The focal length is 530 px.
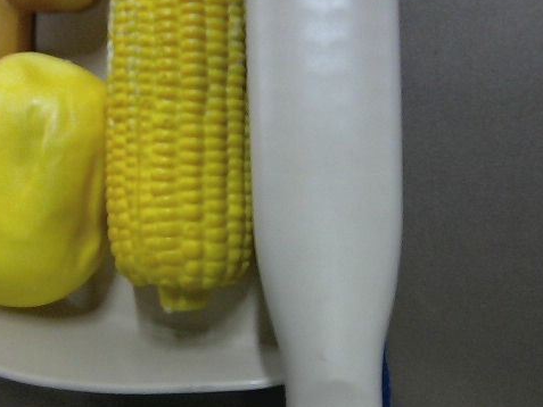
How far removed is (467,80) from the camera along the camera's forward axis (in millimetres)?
195

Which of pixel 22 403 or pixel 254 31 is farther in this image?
pixel 22 403

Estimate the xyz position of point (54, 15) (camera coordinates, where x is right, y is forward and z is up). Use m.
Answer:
(-0.097, 0.238, 0.084)

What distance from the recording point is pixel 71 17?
0.776 feet

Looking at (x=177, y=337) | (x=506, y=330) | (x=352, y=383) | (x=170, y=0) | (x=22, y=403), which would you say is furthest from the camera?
(x=22, y=403)

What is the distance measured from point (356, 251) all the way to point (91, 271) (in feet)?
0.397

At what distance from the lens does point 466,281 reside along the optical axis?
7.69 inches

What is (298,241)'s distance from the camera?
12.5cm

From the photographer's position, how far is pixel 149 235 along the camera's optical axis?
0.563 feet

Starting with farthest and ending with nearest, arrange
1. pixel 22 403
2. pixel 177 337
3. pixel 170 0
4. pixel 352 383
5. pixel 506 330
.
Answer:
pixel 22 403
pixel 177 337
pixel 506 330
pixel 170 0
pixel 352 383

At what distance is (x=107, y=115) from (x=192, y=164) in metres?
0.039

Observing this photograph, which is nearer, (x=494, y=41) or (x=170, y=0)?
(x=170, y=0)

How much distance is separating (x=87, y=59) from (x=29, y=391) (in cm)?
15.6

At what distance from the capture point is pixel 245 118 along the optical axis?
0.587 ft

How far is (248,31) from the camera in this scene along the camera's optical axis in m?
0.137

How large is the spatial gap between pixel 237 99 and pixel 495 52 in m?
0.096

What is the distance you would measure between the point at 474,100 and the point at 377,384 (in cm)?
11.8

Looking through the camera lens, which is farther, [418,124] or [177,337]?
[177,337]

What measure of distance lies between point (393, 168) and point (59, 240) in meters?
0.123

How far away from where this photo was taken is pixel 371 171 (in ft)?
0.411

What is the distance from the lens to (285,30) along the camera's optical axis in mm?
129

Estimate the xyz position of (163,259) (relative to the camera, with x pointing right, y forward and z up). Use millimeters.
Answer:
(-35, 172, -18)

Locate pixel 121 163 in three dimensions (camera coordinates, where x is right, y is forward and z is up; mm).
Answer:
(-50, 178, 14)
